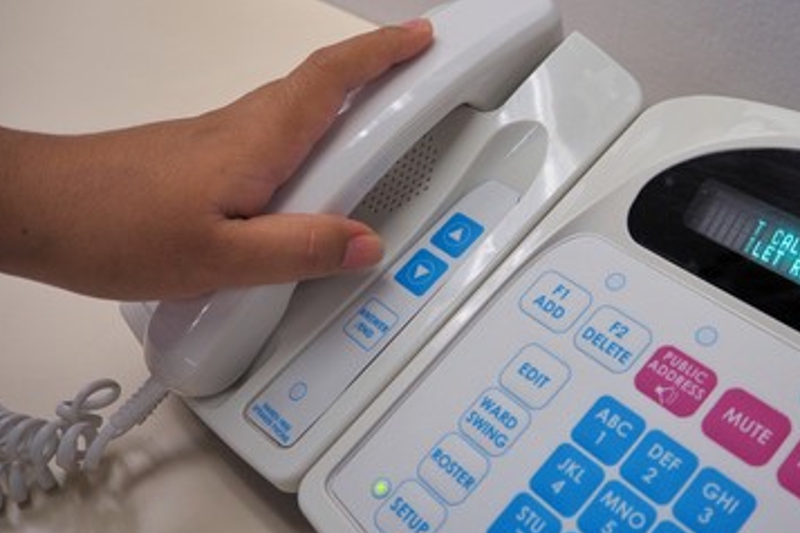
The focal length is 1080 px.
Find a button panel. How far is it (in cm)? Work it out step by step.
Position in the image: (375, 319)
Edge pixels: (263, 431), (505, 186)
Span in pixels = √((505 − 263)² + (431 − 186)²) = 344 px
Actual span ≈ 12.5 cm
Depth = focal length × actual span ÷ span in pixels = 1080 × 12.5 ÷ 344 = 39.2 cm
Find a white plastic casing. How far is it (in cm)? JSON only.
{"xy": [357, 164], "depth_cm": 38.8}
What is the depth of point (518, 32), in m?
0.417
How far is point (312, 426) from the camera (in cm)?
38.1
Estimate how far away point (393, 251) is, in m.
0.405
